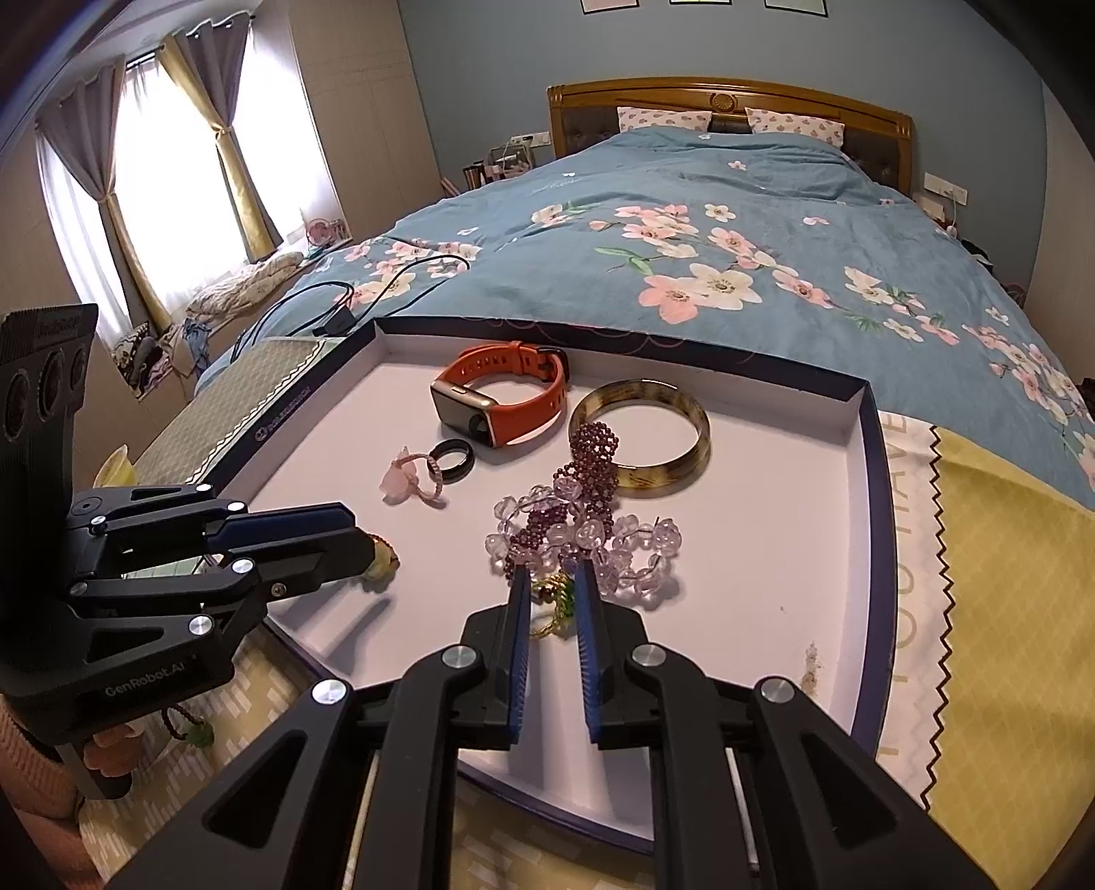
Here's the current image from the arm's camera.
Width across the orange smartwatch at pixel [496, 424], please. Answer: about 6.8 centimetres
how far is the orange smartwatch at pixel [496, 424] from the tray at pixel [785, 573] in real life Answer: about 13.2 centimetres
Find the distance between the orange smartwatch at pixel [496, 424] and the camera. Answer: about 18.2 centimetres
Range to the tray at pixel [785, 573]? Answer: about 13.1 centimetres
